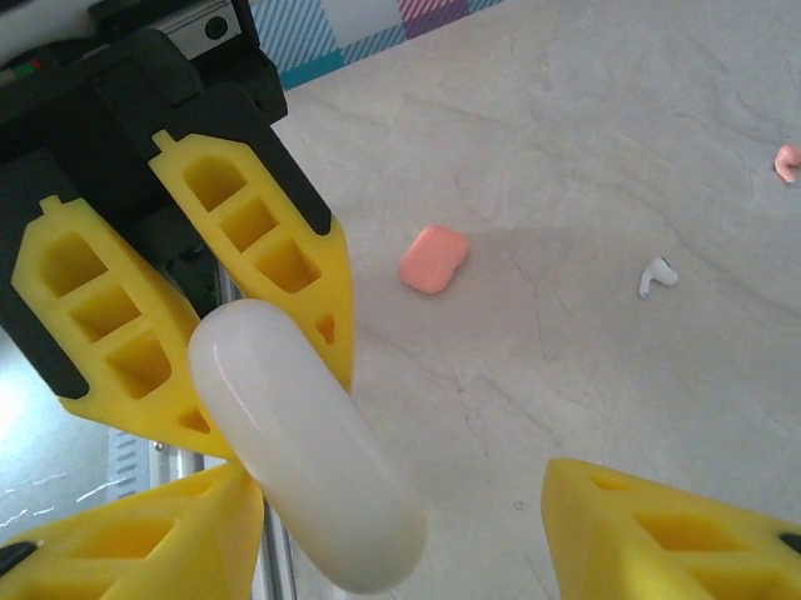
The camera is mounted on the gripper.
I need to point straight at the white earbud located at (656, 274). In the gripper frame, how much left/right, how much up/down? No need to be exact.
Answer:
right by 19 centimeters, down by 7 centimeters
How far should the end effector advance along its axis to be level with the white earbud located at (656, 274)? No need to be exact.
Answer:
about 27 centimeters
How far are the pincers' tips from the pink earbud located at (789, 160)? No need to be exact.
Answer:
about 44 centimeters
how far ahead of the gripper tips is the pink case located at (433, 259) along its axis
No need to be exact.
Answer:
about 31 centimeters
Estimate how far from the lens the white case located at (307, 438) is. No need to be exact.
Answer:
about 8 centimeters
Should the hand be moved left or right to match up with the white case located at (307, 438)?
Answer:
left
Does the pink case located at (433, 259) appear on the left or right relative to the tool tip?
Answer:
right
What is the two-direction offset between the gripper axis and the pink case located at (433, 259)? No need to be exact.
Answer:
right by 3 centimeters, down by 8 centimeters
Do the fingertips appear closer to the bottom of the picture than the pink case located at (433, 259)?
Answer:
yes
